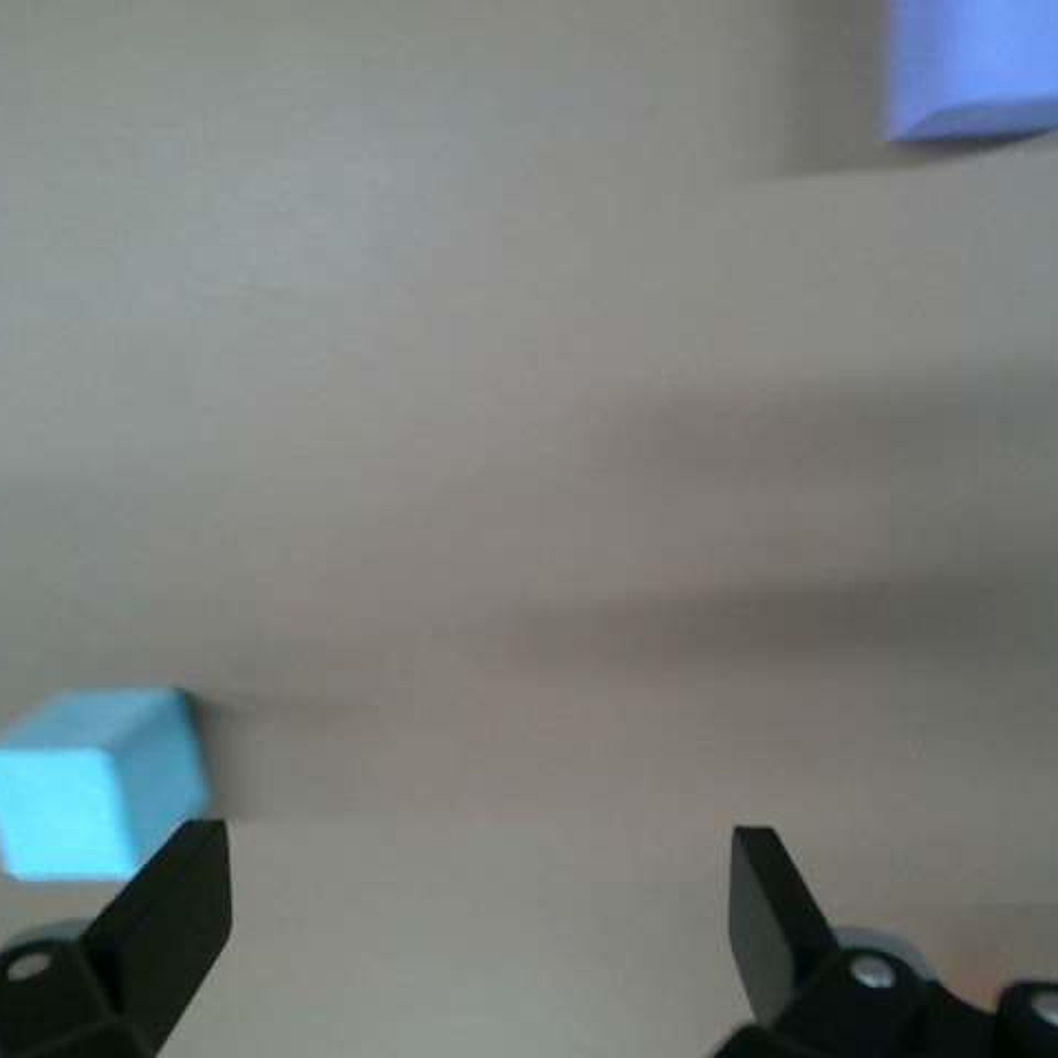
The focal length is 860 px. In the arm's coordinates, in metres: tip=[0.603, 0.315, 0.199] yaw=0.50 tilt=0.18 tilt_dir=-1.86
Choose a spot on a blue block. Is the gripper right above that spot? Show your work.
Blue block: at (93, 776)
Spot straight below the gripper: (574, 558)
Offset right in the image ~ -0.189 m
Offset up in the image ~ -0.079 m
Image right, in the arm's axes = (cos(yaw), sin(yaw)) = (cos(0.50), sin(0.50)) = (0.878, 0.479)
Image up, in the arm's axes = (-sin(yaw), cos(yaw)) = (-0.479, 0.878)
Move = offset right * image right + offset up * image up = -0.189 * (0.878, 0.479) + (-0.079) * (-0.479, 0.878) = (-0.128, -0.160) m
Target = tip + move = (0.603, 0.315) + (-0.128, -0.160) = (0.475, 0.155) m
Length of the move = sqrt((-0.128)**2 + (-0.160)**2) = 0.205 m
Lined up (within 0.02 m)? 0.205 >= 0.02, so no
